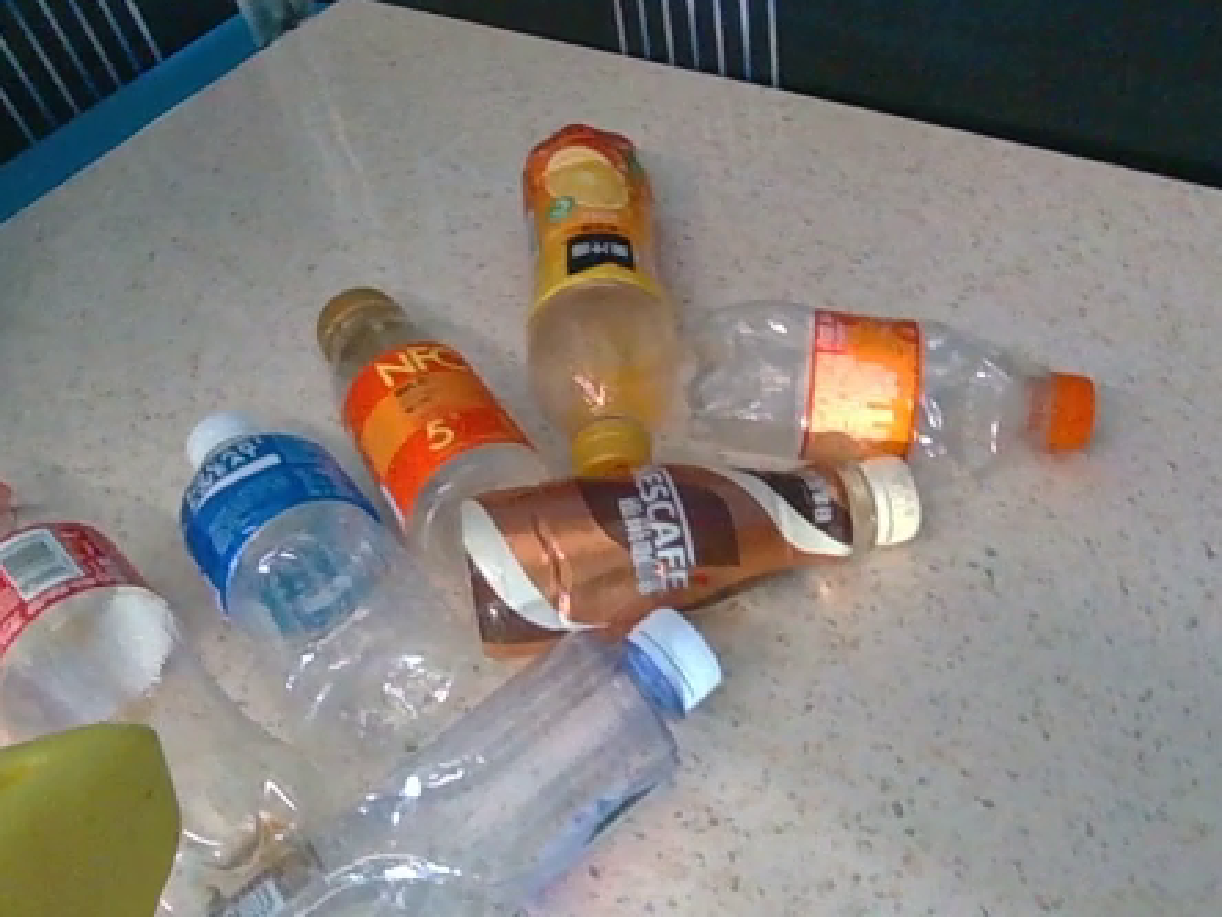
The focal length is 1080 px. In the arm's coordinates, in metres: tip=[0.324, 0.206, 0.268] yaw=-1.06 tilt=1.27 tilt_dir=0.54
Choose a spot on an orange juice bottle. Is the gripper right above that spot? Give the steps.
Orange juice bottle: at (601, 312)
Spot straight below the gripper: below the image
Gap right in the image ≈ -0.056 m
Gap up in the image ≈ 0.288 m
Image right, in the arm's axes = (cos(yaw), sin(yaw)) = (cos(-1.06), sin(-1.06)) = (0.489, -0.872)
Image up, in the arm's axes = (-sin(yaw), cos(yaw)) = (0.872, 0.489)
Move = gap right × image right + gap up × image up = -0.056 × (0.489, -0.872) + 0.288 × (0.872, 0.489) = (0.224, 0.190) m
Goal = tip + move = (0.324, 0.206) + (0.224, 0.190) = (0.548, 0.396) m
Length of the move = √(0.224² + 0.190²) = 0.294 m
Lined up (within 0.02 m)? 0.294 ≥ 0.02, so no
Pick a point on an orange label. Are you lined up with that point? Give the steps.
Orange label: at (862, 392)
Spot straight below the gripper: below the image
Gap right in the image ≈ 0.042 m
Gap up in the image ≈ 0.241 m
Image right, in the arm's axes = (cos(yaw), sin(yaw)) = (cos(-1.06), sin(-1.06)) = (0.489, -0.872)
Image up, in the arm's axes = (-sin(yaw), cos(yaw)) = (0.872, 0.489)
Move = gap right × image right + gap up × image up = 0.042 × (0.489, -0.872) + 0.241 × (0.872, 0.489) = (0.231, 0.081) m
Goal = tip + move = (0.324, 0.206) + (0.231, 0.081) = (0.555, 0.287) m
Length of the move = √(0.231² + 0.081²) = 0.245 m
Lined up (within 0.02 m)? 0.245 ≥ 0.02, so no
